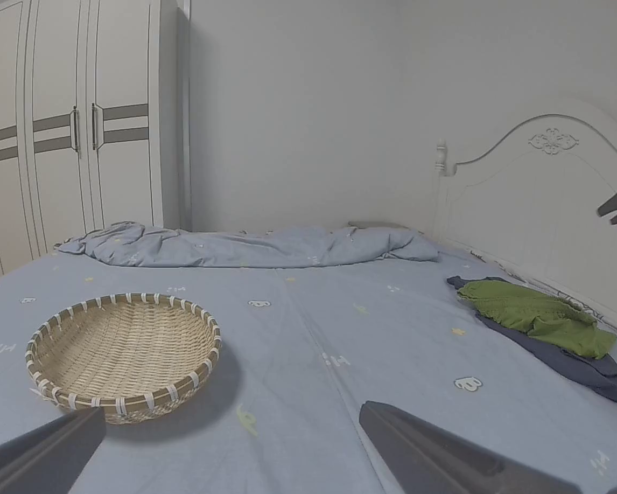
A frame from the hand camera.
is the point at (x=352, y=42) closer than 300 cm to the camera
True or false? True
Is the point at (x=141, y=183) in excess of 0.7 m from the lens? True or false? True
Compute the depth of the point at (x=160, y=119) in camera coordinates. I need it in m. 1.203 m
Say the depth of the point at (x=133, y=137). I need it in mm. 1143 mm
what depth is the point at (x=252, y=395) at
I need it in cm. 34.3 cm
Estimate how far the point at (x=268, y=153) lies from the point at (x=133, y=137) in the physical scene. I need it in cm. 89.3 cm
